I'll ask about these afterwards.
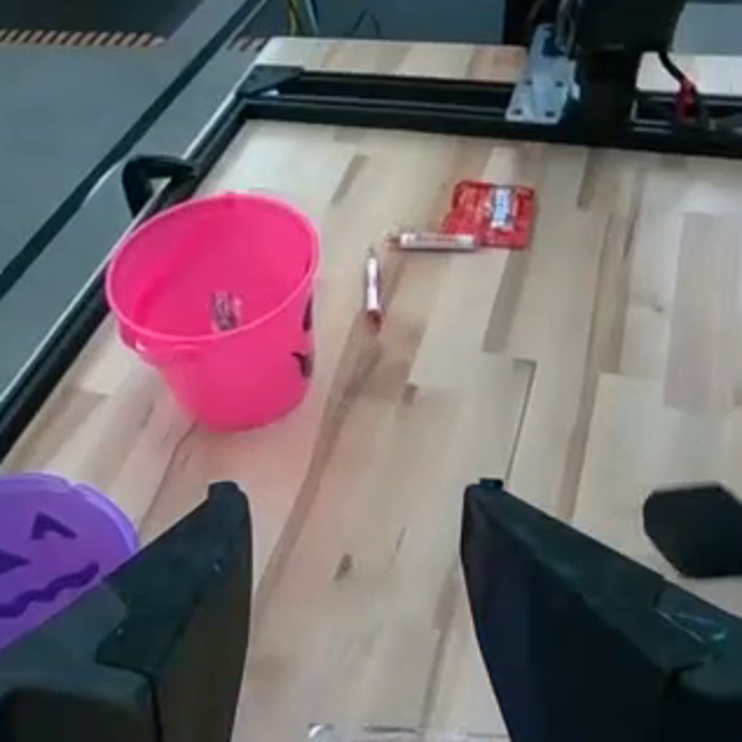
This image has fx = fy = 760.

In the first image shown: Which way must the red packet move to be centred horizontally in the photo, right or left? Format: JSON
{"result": "left"}
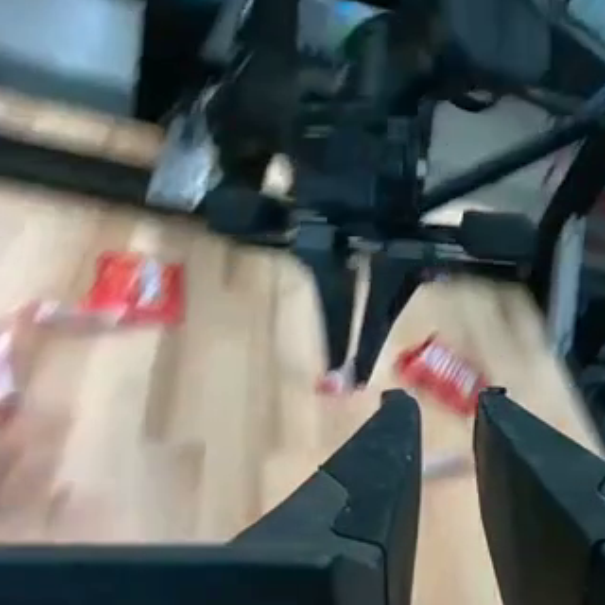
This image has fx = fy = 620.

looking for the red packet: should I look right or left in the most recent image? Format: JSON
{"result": "left"}
